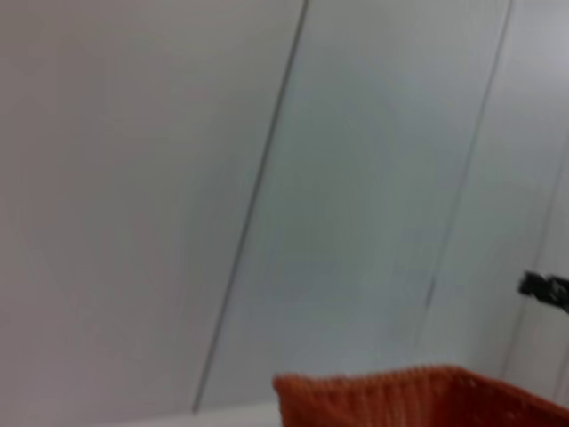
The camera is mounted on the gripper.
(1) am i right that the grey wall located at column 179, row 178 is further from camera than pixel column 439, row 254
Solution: no
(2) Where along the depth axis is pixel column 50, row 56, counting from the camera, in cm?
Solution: 36.0cm
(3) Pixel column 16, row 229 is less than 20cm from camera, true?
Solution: no
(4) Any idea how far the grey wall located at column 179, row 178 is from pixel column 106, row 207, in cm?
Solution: 6.6cm
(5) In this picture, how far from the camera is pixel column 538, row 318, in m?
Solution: 1.080m
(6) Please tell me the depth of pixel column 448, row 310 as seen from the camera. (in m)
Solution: 0.820m
